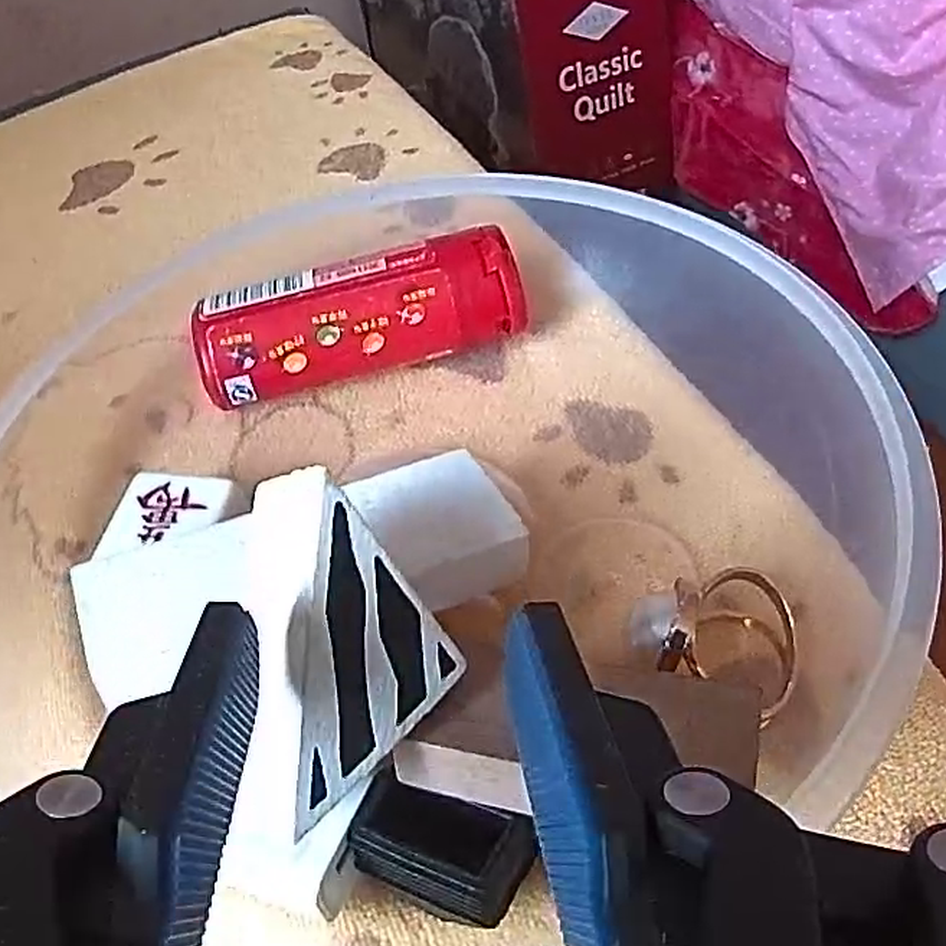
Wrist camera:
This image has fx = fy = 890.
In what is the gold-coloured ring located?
The ring is in the translucent round container.

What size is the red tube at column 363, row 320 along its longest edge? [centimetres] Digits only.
9.1

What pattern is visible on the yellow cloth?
Brown paw prints

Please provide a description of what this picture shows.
A gripper with dark jaws is positioned over a translucent round container holding several small objects, including a red cylindrical container, white blocks and a gold-coloured ring, on a yellow cloth-covered surface.

